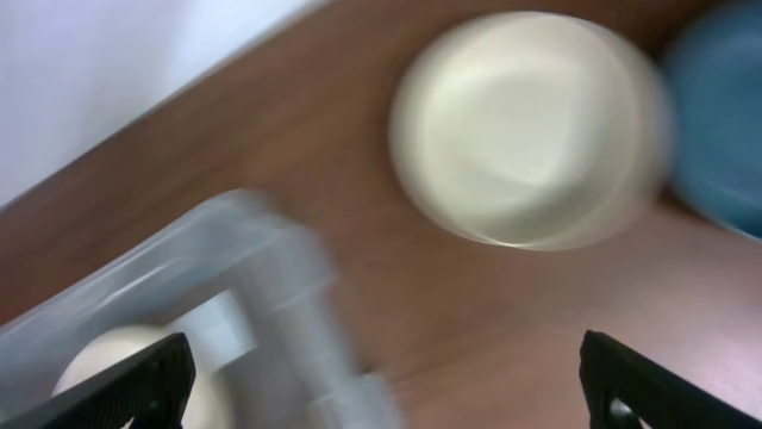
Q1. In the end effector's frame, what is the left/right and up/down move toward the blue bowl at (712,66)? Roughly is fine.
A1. The in-plane displacement from the gripper axis to the blue bowl at (712,66) amounts to 0.29 m to the right and 0.05 m up.

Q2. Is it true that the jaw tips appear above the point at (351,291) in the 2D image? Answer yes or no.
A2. No.

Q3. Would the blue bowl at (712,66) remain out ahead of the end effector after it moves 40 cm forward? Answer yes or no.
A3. No

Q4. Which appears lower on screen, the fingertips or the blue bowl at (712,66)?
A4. In the image, the fingertips appear lower than the blue bowl at (712,66).

